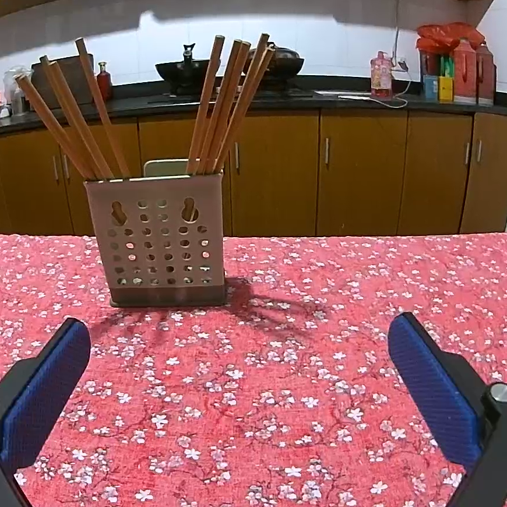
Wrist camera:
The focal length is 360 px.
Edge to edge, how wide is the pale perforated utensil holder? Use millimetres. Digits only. 126
